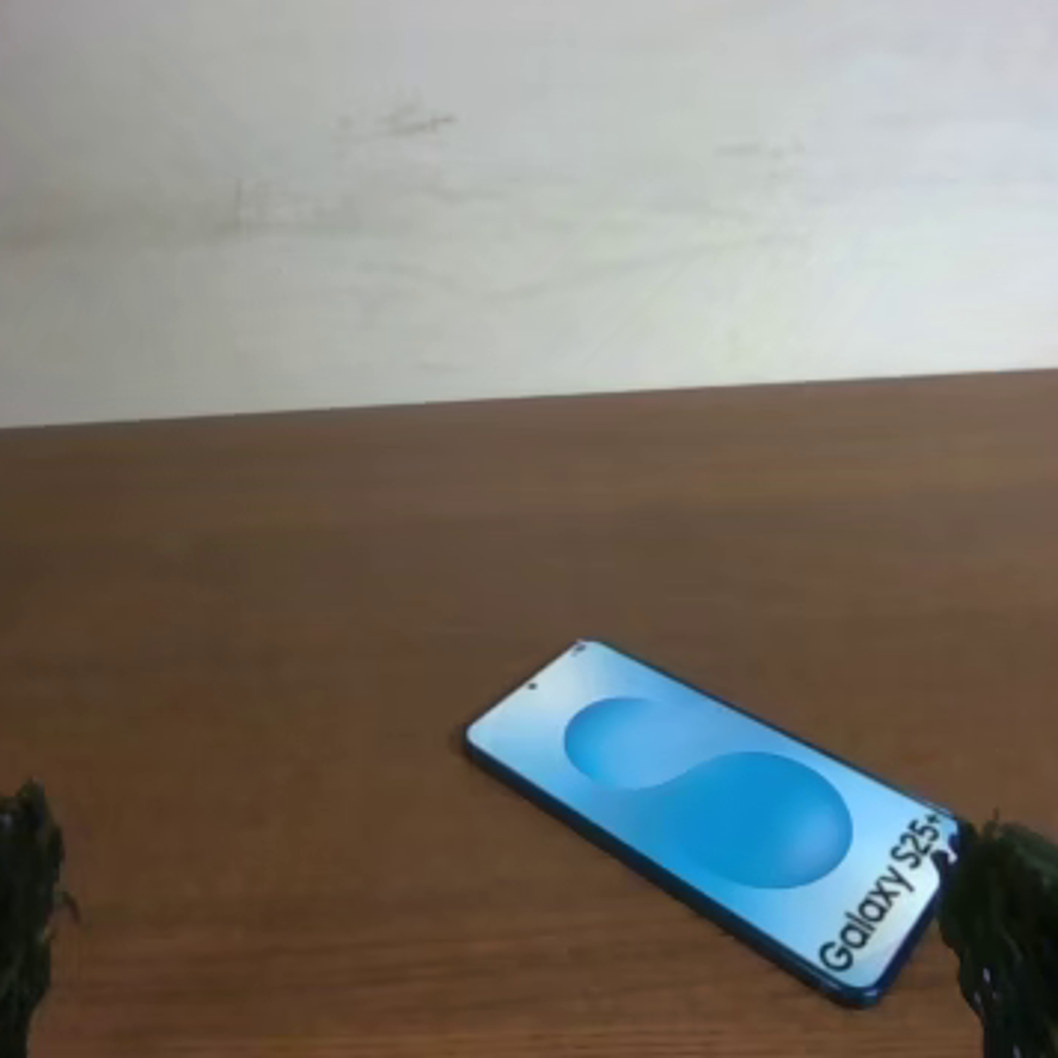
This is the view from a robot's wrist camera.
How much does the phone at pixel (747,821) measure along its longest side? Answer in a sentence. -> Along its longest axis, the phone at pixel (747,821) measures 6.2 inches.
